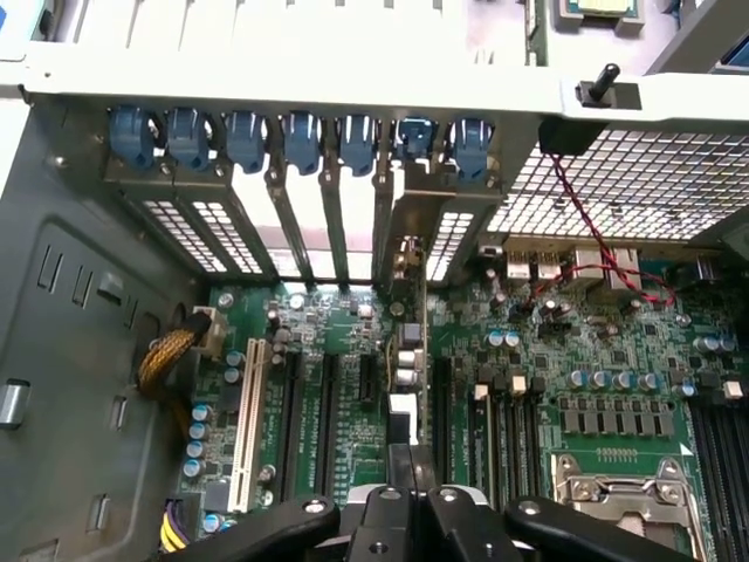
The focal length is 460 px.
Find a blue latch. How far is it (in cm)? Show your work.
Position in the image: (131, 137)
Edges: (132, 107), (132, 166)
Span in pixels = 166 - 107 = 59 px
Actual span ~ 2.1 cm
Distance = focal length * actual span / span in pixels = 460 * 2.1 / 59 = 16.4 cm
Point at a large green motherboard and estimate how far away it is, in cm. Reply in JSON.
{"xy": [534, 415], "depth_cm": 24.9}
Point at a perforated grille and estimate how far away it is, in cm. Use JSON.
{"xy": [653, 186], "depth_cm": 19.9}
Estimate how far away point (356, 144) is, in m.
0.162
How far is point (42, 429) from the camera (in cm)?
14.9
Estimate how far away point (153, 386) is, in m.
0.199
